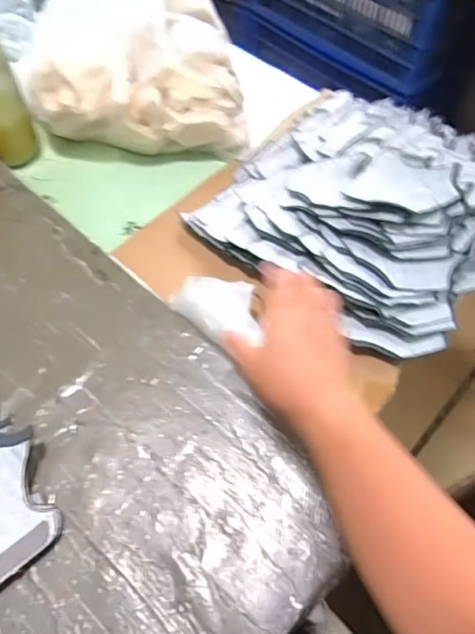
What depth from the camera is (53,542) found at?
42.1 centimetres

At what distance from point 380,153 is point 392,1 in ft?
3.030

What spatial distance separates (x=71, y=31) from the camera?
71.9 cm

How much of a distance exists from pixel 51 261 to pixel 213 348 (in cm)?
21.9

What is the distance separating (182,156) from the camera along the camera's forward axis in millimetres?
756

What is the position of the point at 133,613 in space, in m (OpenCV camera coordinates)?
(-0.080, 0.229, 0.393)

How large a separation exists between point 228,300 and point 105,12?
476mm

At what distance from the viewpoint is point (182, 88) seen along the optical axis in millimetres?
695

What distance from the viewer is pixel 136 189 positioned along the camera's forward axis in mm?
724

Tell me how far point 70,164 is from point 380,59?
1.057 m

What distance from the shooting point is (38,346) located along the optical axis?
0.527 metres

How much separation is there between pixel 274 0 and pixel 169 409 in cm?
153.6

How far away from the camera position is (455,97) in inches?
73.07

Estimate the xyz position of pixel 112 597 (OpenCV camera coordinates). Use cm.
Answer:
(-9.8, 22.0, 40.1)

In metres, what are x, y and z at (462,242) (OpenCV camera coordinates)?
(0.267, -0.088, 0.603)

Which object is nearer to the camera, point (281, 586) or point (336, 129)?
point (281, 586)

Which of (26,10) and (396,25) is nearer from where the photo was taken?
(26,10)

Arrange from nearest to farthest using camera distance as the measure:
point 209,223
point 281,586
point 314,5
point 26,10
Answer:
point 281,586
point 209,223
point 26,10
point 314,5

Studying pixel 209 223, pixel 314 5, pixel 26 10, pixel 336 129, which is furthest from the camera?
pixel 314 5

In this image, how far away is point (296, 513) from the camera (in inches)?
16.88

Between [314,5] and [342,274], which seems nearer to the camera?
[342,274]

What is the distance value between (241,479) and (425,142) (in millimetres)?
479

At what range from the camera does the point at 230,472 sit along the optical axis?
1.486 ft
